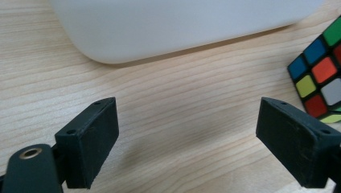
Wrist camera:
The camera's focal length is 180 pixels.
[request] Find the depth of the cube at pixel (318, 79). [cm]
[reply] 12.9 cm.
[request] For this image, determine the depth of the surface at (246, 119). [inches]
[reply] 5.2 in.
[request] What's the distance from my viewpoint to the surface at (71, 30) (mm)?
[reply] 113 mm.
